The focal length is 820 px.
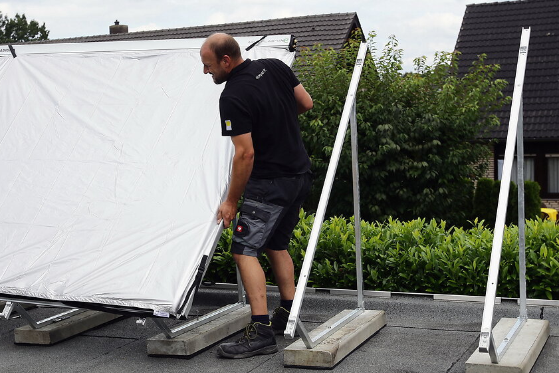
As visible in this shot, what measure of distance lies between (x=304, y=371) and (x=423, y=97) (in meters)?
7.11

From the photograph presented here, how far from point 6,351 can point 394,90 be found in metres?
6.94

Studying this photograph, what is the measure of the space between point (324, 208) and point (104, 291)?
1.24 metres

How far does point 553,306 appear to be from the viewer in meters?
5.38

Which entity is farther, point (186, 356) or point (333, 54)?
point (333, 54)

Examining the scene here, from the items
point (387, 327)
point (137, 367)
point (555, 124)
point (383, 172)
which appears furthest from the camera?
point (555, 124)

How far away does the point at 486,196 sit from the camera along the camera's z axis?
1219cm

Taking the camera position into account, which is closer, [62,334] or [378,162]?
[62,334]

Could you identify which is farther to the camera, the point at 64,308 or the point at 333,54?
the point at 333,54

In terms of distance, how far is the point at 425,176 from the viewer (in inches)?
407

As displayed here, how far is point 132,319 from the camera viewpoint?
18.1 ft

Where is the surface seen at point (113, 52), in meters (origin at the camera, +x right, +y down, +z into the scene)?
(-1.16, -0.94, 5.74)

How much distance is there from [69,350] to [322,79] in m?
6.44

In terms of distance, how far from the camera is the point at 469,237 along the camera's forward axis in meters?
6.08

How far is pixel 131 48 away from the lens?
5.72m

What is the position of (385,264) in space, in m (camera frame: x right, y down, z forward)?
(0.77, 0.57, 6.07)

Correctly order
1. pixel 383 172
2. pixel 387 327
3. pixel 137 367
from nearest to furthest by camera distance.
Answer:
pixel 137 367 < pixel 387 327 < pixel 383 172

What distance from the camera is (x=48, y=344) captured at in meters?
4.86

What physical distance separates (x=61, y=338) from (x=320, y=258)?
218 centimetres

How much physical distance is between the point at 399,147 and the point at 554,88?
12.1 metres

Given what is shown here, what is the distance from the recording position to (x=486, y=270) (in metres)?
5.75

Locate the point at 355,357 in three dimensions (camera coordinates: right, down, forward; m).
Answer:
(0.41, 0.92, 4.46)

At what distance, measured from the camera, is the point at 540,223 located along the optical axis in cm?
623
